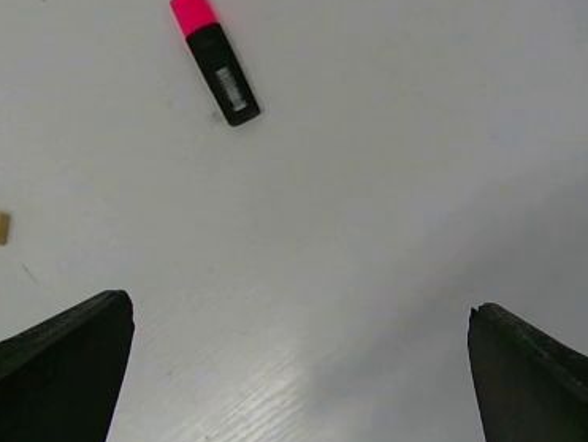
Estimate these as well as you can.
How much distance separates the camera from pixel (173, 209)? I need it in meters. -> The camera is 0.434 m from pixel (173, 209).
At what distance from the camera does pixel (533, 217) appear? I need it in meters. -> It's roughly 0.405 m from the lens.
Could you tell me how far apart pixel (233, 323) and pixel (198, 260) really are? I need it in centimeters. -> Roughly 4.9 cm.
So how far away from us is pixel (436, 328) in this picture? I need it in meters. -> It's about 0.397 m away.
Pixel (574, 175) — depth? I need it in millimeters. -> 408 mm.
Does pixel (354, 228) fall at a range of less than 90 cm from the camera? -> Yes
